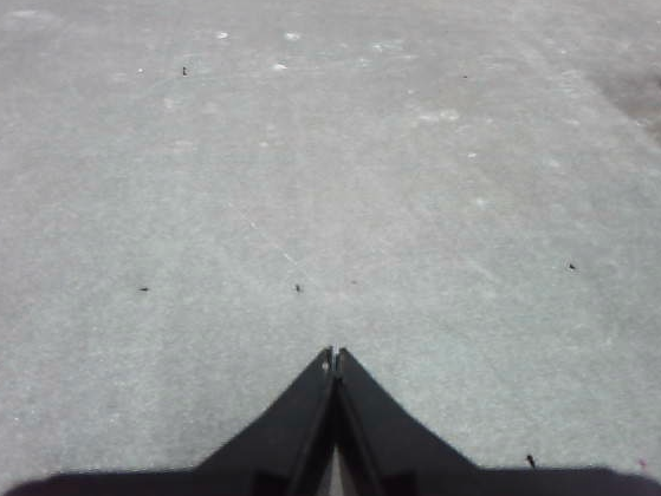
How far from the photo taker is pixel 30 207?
29.7 centimetres

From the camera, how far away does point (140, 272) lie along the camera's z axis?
0.869 ft

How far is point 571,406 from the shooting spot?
0.724 ft

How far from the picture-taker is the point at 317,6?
22.53 inches

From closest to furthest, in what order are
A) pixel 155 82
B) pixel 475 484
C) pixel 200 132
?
1. pixel 475 484
2. pixel 200 132
3. pixel 155 82

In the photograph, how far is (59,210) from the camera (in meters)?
0.297

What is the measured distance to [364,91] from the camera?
0.430m

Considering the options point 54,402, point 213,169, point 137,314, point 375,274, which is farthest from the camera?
point 213,169

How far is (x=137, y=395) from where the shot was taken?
0.702 feet

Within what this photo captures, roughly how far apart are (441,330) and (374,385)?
0.146 metres

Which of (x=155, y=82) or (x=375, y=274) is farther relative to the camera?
(x=155, y=82)

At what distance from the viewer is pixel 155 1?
21.67 inches

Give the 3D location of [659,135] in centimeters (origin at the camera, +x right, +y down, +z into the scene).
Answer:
(24.5, -8.4, 40.3)

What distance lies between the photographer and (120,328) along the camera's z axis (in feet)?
0.781

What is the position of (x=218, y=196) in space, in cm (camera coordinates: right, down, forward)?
(-6.6, -3.0, 31.4)

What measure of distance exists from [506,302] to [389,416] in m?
0.186

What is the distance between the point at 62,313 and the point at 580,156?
1.092ft

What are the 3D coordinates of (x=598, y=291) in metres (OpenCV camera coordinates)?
(0.137, 0.022, 0.273)

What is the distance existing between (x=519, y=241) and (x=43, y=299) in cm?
24.5

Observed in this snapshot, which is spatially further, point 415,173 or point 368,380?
point 415,173

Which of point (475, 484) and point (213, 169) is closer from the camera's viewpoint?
point (475, 484)

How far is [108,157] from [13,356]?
0.497ft

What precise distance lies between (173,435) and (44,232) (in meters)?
0.144
